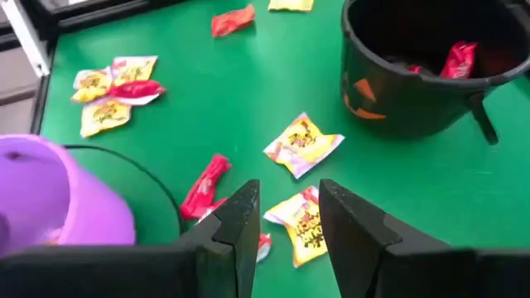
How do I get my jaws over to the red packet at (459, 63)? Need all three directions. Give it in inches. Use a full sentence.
The TCP reaches the red packet at (459, 63) after a tool-frame translation of 8.7 inches to the right, 1.5 inches up and 9.4 inches forward.

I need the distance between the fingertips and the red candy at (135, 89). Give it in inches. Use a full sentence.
The distance from the fingertips to the red candy at (135, 89) is 15.3 inches.

